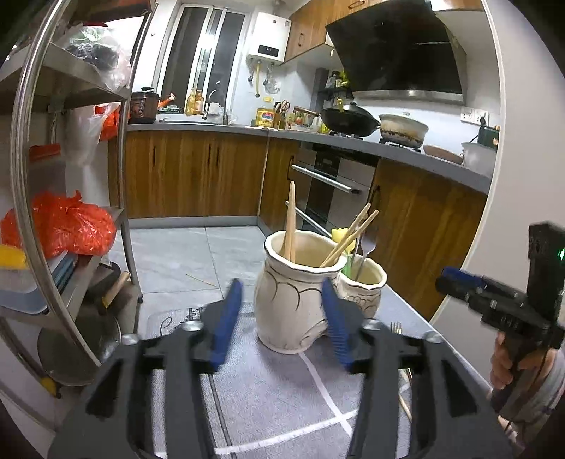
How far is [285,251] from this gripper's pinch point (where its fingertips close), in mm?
112

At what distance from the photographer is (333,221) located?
35.97 inches

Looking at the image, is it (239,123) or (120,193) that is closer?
(120,193)

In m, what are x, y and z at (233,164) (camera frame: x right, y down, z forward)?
(-0.343, -0.495, 1.517)

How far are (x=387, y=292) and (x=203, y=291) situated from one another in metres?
0.89

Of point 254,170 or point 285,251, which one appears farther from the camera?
point 254,170

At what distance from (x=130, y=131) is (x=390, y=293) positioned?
1.63 m

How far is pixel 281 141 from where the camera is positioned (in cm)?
135.1

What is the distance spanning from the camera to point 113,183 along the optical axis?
1.19 metres

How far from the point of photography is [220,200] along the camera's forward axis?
159.9 centimetres

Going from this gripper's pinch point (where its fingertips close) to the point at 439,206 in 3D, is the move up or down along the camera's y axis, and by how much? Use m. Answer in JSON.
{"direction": "up", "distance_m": 0.103}

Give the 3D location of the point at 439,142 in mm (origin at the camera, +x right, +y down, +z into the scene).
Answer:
(860, -484, 864)

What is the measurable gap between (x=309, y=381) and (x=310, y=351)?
1.81 inches

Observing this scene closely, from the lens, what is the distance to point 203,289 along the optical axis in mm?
1030

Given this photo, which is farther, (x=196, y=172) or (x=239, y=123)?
(x=239, y=123)

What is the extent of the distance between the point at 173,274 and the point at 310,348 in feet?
3.42

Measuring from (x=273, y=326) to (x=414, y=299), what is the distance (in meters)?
0.54

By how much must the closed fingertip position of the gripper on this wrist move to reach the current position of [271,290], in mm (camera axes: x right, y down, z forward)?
(-8, 21, 71)

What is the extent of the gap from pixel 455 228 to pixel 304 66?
76.79 inches

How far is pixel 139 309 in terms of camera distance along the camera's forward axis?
791 millimetres

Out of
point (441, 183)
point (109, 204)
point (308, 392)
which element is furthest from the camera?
point (109, 204)

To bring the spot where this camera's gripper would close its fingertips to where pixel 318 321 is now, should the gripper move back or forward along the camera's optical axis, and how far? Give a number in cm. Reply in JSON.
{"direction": "forward", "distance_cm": 7.4}

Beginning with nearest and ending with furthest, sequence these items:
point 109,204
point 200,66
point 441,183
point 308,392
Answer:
point 308,392 < point 441,183 < point 109,204 < point 200,66

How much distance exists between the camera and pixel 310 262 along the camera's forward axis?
251 millimetres

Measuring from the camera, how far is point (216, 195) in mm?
1568

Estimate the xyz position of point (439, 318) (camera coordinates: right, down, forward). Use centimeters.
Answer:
(36.6, 20.0, 37.1)

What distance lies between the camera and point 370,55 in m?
0.93
